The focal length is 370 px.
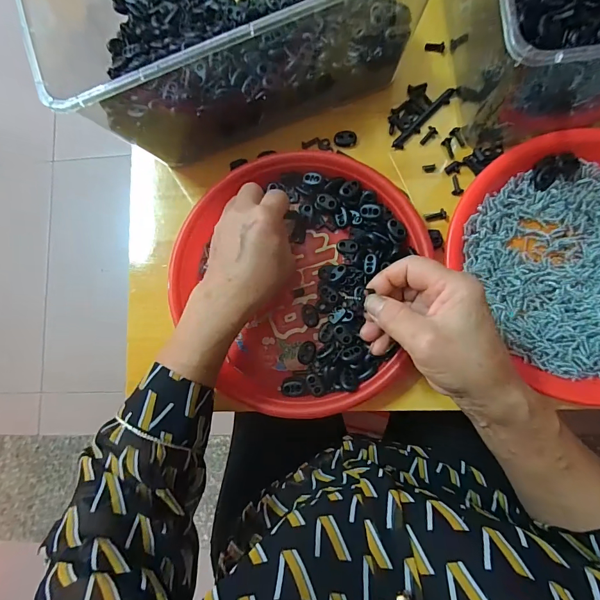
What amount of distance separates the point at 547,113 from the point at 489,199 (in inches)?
3.55

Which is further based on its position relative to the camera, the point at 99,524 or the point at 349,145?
the point at 349,145

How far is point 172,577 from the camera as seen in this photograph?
0.26m

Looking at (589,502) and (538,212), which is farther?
(538,212)

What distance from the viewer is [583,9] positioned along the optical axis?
0.982ft

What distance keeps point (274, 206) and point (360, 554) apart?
24.6cm

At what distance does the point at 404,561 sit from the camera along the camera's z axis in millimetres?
216

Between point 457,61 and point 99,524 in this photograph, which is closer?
point 99,524

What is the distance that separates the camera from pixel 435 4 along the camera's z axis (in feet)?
1.18

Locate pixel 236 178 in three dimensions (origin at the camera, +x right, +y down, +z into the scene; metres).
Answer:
(-0.060, -0.115, 0.349)

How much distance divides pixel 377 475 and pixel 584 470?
139mm

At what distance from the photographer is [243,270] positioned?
0.28 metres

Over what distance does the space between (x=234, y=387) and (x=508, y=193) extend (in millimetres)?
305

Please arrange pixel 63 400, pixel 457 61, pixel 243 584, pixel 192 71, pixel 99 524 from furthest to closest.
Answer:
1. pixel 63 400
2. pixel 457 61
3. pixel 192 71
4. pixel 99 524
5. pixel 243 584

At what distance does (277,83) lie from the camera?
0.31 metres

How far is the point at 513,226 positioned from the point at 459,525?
0.25 meters

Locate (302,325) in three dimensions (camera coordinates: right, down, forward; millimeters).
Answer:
(3, 24, 353)

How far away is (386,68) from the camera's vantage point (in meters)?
0.36

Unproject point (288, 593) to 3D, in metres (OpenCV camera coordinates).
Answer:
(-0.006, 0.154, 0.194)

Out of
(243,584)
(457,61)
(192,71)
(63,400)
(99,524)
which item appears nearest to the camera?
(243,584)

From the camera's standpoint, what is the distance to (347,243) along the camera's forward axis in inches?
13.74

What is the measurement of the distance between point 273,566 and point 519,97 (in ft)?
1.33

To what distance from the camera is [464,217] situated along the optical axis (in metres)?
0.33
